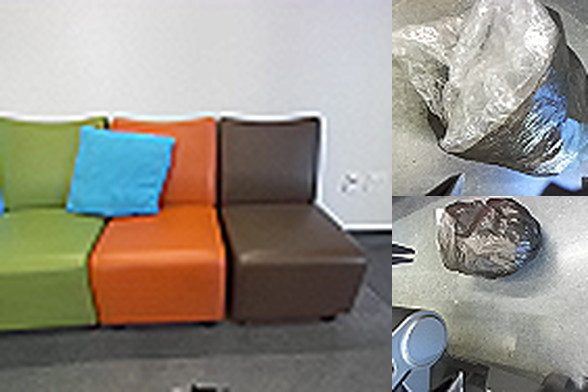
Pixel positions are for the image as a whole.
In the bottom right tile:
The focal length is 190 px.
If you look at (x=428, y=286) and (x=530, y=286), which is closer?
(x=530, y=286)

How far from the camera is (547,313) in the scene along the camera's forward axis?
63.5cm

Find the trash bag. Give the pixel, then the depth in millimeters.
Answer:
[489,240], 561 millimeters

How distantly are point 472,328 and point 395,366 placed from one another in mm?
445

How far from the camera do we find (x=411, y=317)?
408 mm

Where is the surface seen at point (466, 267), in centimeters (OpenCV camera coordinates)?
(-8.0, -8.8, 64.0)

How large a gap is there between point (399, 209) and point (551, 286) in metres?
1.25

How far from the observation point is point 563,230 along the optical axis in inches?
25.22

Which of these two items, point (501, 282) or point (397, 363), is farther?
point (501, 282)

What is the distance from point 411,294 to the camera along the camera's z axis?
1109 millimetres

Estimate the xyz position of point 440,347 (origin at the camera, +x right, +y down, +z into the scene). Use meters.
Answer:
(-0.121, 0.132, 0.470)

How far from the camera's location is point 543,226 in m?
0.69

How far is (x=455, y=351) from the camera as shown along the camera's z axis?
84.8 centimetres

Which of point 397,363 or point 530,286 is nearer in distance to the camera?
point 397,363

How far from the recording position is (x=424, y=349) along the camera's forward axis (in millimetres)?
425

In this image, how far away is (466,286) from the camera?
0.87 metres

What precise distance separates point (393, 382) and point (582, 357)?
503 mm

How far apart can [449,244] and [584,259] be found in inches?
17.46
